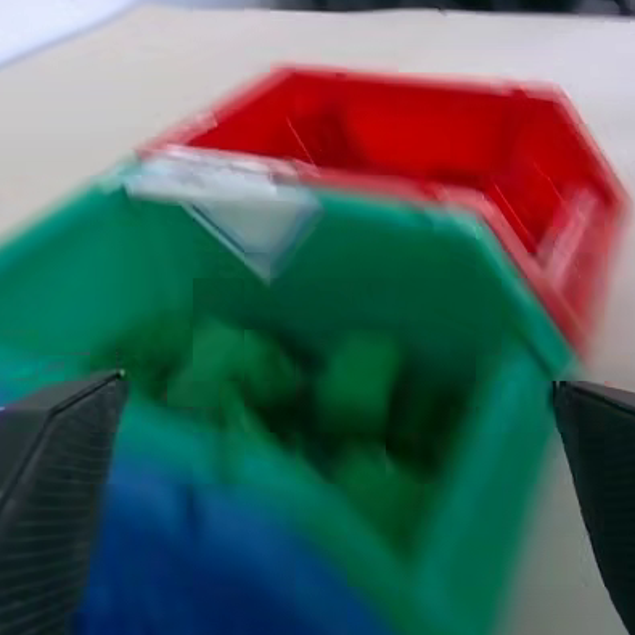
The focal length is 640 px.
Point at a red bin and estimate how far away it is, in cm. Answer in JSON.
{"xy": [505, 153], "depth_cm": 29.0}
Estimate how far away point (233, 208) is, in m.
0.228
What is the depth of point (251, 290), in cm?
24.3
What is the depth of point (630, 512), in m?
0.079
